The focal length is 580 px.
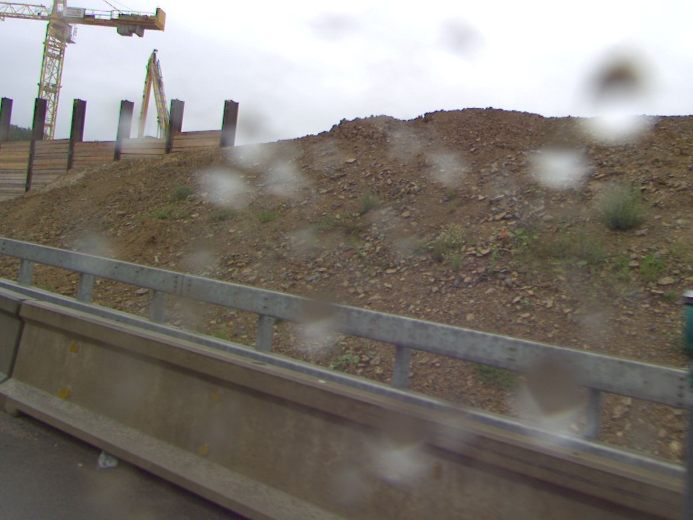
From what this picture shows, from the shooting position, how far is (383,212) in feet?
36.4

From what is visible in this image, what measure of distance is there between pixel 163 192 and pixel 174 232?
11.6ft

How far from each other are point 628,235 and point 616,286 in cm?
146

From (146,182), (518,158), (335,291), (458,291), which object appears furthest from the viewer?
(146,182)

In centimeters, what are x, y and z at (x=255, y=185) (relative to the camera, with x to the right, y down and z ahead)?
(-207, -167, 1416)

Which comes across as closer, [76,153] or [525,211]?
[525,211]

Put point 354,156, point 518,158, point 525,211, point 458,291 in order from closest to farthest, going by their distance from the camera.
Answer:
point 458,291
point 525,211
point 518,158
point 354,156

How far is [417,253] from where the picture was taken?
30.8 feet

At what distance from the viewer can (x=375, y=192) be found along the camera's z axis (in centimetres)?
1190

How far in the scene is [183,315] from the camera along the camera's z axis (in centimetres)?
940

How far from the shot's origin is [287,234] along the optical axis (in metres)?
11.2

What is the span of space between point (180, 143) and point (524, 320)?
63.1 feet

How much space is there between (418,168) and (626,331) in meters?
6.75

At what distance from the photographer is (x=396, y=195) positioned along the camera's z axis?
11.5 metres

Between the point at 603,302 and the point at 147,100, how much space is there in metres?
53.3

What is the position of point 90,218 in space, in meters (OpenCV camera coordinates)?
(-6.05, -0.95, 15.12)

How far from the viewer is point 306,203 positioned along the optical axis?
1228 centimetres

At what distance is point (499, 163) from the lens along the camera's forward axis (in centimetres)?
1151

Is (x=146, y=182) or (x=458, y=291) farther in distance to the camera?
(x=146, y=182)

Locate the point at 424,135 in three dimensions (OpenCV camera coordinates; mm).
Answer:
(1912, -2941, 14227)

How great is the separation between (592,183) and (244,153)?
971cm

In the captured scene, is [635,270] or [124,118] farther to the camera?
[124,118]

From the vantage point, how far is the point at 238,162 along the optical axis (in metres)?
16.0
